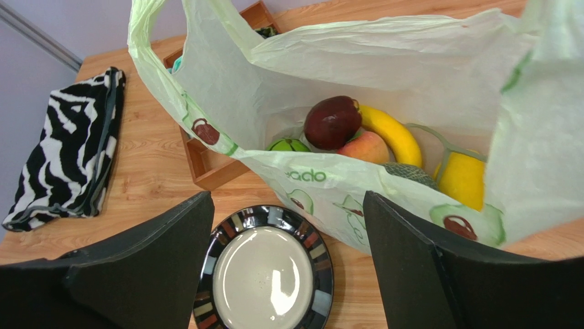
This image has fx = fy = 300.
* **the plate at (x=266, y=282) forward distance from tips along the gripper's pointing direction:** 6 centimetres
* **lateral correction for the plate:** Left
